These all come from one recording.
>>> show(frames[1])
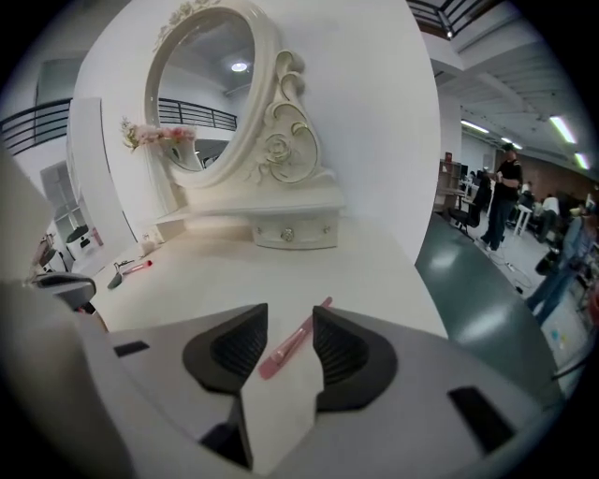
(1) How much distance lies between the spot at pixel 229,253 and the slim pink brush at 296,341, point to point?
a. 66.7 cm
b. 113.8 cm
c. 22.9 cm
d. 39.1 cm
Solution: c
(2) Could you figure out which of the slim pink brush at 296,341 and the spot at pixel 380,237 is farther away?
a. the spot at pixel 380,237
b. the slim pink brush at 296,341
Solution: a
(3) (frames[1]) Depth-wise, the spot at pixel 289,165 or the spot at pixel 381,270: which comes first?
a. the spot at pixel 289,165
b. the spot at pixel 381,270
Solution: b
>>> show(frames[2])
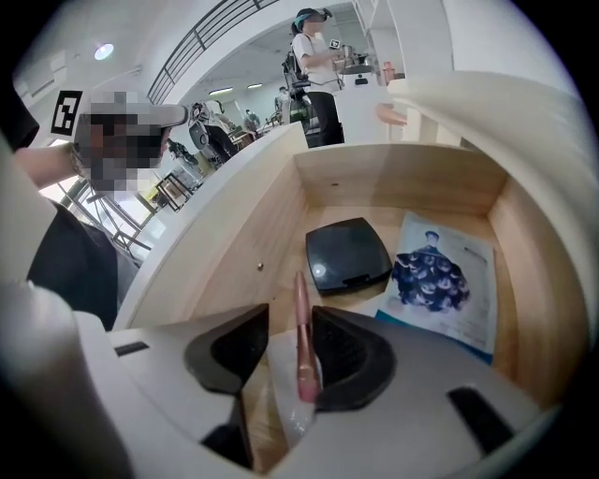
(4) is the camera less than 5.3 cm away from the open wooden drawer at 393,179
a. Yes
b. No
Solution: b
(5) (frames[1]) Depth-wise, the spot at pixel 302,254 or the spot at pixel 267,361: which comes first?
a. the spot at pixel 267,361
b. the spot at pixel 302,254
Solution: a
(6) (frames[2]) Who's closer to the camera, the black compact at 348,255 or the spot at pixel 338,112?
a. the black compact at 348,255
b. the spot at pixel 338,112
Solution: a
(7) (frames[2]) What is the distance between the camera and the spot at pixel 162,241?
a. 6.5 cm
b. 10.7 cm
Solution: a
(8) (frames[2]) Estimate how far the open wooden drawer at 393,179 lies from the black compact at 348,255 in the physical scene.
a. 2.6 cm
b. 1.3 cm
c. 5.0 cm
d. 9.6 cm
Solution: d
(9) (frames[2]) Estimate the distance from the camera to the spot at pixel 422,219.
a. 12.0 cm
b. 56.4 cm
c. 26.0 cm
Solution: a
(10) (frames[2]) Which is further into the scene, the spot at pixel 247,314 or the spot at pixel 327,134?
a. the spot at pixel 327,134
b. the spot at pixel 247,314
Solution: a
